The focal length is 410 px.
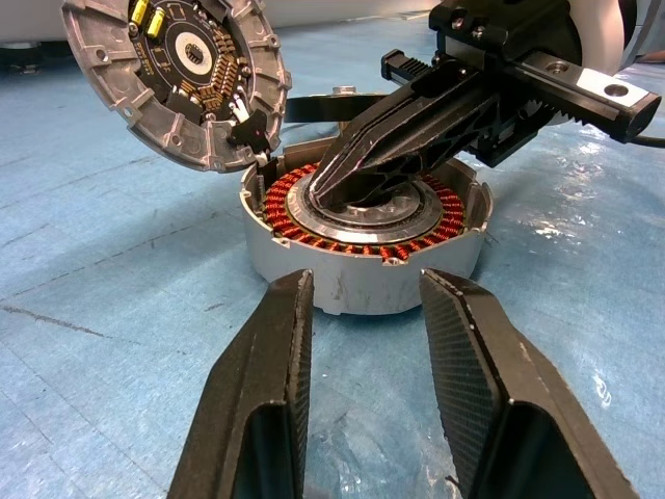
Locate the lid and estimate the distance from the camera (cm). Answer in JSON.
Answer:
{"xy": [176, 77], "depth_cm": 14.7}

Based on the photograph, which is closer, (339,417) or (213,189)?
(339,417)

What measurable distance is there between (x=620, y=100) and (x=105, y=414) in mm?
168

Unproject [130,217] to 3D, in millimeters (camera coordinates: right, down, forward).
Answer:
(-97, -17, 195)

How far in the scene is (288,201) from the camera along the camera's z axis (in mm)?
159

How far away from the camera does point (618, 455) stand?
0.108 meters

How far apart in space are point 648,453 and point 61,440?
6.15 inches

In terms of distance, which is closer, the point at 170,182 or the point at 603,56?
the point at 603,56

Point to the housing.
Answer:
(364, 251)

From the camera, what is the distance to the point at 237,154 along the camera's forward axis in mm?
164

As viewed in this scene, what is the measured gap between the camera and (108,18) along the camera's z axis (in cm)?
12.5

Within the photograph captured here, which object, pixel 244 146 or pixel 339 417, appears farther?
pixel 244 146

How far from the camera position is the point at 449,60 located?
15.0 centimetres

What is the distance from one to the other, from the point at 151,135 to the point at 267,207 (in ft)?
0.156

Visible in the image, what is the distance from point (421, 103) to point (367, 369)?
0.093 metres

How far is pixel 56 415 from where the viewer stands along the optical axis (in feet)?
0.366

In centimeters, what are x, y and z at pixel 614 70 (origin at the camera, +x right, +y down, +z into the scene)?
(10.5, -6.8, 15.0)

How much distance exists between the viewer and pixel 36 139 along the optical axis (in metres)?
0.278

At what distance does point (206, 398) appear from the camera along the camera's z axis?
61 millimetres
